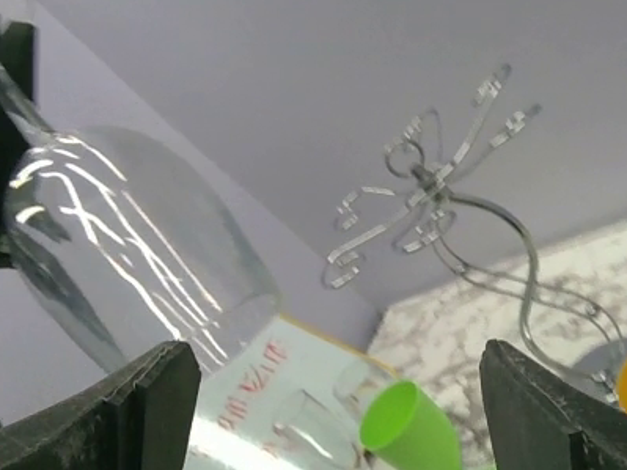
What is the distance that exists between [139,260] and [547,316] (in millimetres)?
723

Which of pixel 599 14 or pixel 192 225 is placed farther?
pixel 599 14

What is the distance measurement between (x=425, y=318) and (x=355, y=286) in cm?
20.5

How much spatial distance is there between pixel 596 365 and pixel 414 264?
0.492m

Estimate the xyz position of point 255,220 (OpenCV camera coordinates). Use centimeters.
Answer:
(-10.6, -2.5, 116.0)

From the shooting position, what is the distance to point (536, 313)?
832 millimetres

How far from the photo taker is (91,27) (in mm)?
1043

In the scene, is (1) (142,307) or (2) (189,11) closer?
(1) (142,307)

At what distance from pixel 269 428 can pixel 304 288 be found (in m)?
0.340

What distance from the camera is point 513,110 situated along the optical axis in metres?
0.802

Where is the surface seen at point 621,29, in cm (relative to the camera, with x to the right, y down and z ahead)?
(34.1, -22.8, 66.9)

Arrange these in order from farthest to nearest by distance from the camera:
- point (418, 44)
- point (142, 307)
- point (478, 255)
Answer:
point (478, 255) > point (418, 44) > point (142, 307)

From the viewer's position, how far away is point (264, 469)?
2.798 feet

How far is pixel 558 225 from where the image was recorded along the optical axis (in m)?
0.897

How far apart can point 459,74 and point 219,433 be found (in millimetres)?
597

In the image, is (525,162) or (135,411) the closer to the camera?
(135,411)

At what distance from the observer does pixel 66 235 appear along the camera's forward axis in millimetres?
205

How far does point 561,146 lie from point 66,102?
0.770 m

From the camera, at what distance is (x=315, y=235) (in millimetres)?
1174

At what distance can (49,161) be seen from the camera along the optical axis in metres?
0.212

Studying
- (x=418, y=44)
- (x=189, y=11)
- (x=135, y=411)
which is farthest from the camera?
(x=189, y=11)

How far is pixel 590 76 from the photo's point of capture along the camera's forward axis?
0.722m

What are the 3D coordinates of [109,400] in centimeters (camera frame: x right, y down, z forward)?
(-3.4, 2.7, 10.3)
